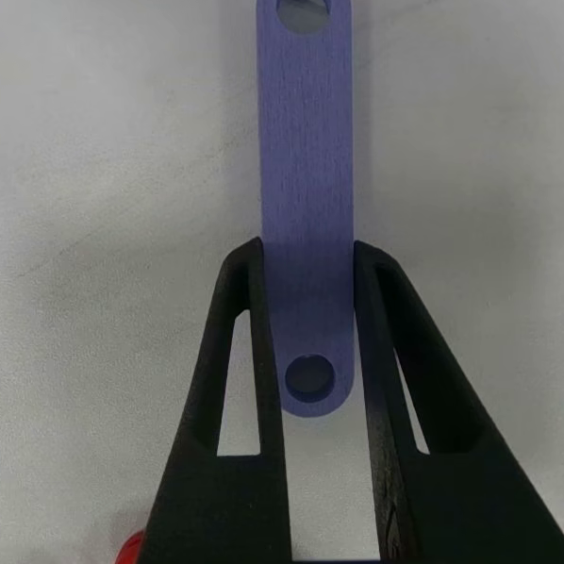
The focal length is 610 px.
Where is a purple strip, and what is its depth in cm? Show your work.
Position in the image: (306, 141)
Edge pixels: (261, 189), (353, 187)
Apparent span = sqrt((353 - 261)^2 + (189 - 187)^2) = 92 px
Actual span ≈ 1.7 cm
Distance = focal length * actual span / apparent span = 610 * 1.7 / 92 = 11.3 cm
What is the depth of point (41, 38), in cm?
12.1
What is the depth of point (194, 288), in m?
0.127
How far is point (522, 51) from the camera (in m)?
0.120
